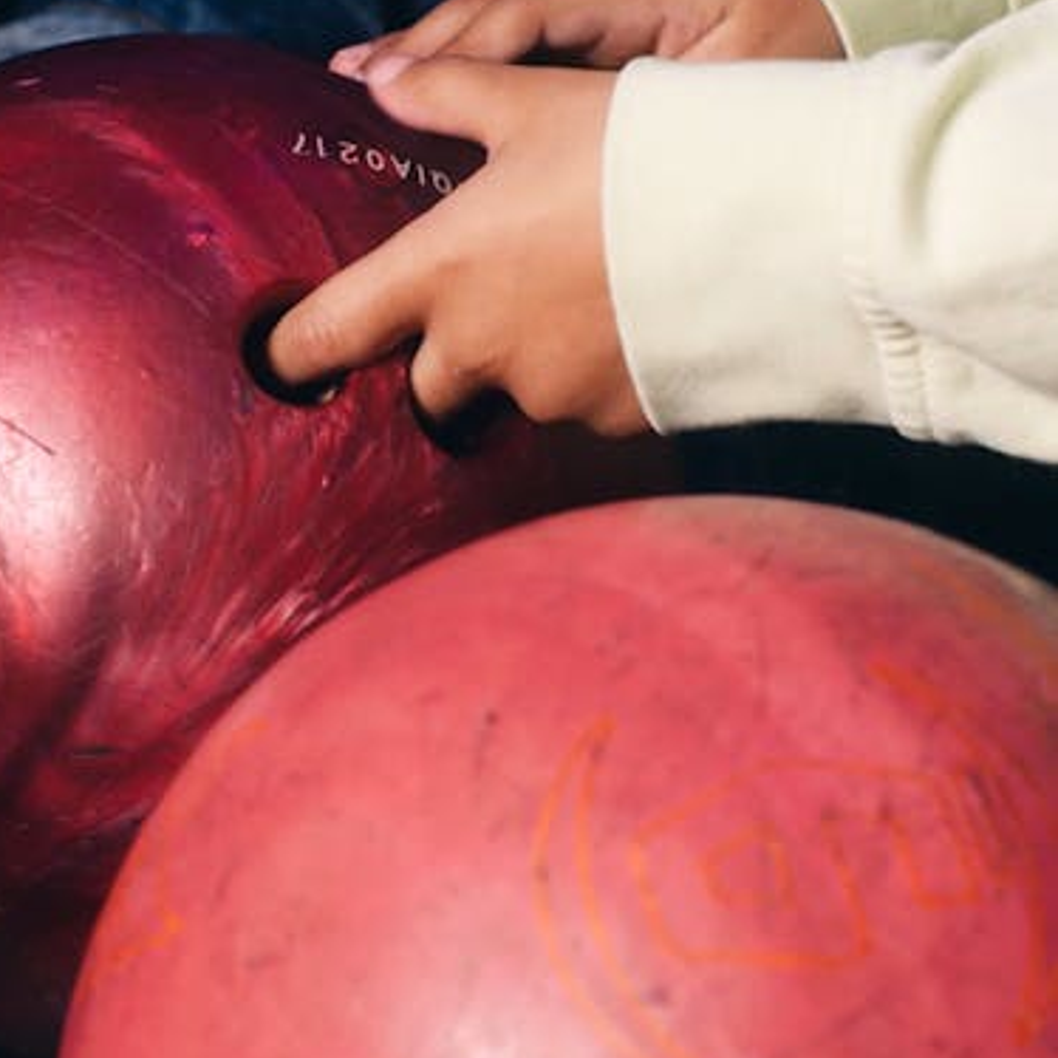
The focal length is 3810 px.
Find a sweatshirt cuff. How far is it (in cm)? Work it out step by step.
Pixel: (739, 244)
Opposite edges: (714, 63), (762, 420)
Span in pixels = √((762 - 714)² + (420 - 63)²) = 360 px
Real span ≈ 7.0 cm
Distance from the camera = focal length · real span / span in pixels = 3810 · 7.0 / 360 = 74.1 cm
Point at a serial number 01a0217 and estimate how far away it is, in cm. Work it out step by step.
Pixel: (374, 159)
Opposite edges: (292, 140), (454, 185)
Span in pixels = √((454 - 292)² + (185 - 140)²) = 168 px
Real span ≈ 3.4 cm
Distance from the camera = focal length · real span / span in pixels = 3810 · 3.4 / 168 = 77.1 cm
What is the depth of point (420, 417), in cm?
75.4
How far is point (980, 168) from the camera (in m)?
0.718
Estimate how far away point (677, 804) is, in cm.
64.4
